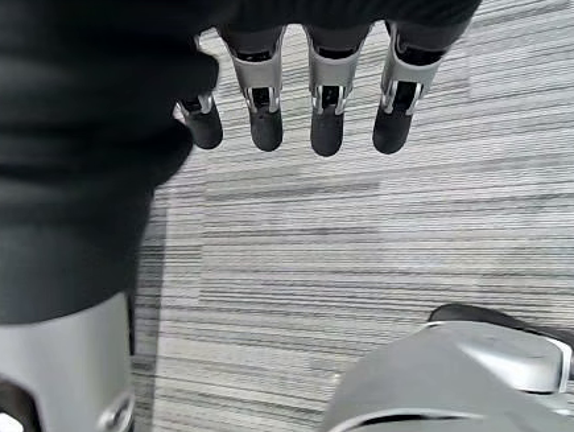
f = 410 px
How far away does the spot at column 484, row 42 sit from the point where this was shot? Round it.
0.58 meters
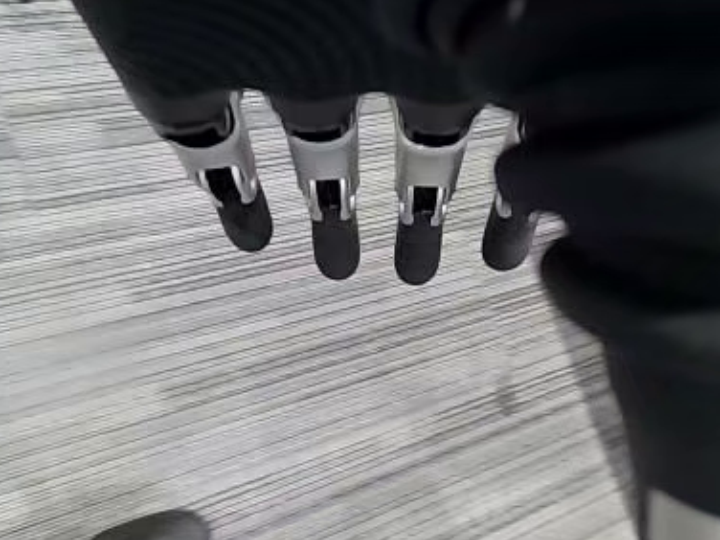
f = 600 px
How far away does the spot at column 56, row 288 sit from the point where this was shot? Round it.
0.57 meters
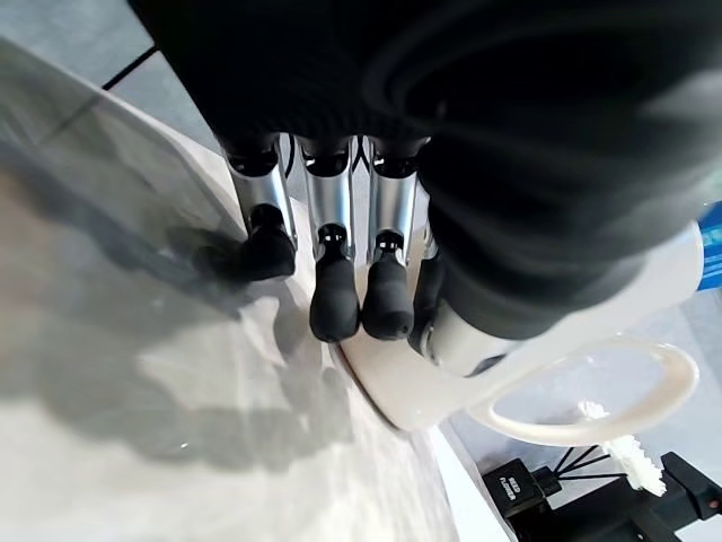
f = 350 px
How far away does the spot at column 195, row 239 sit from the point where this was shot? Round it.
0.11 meters
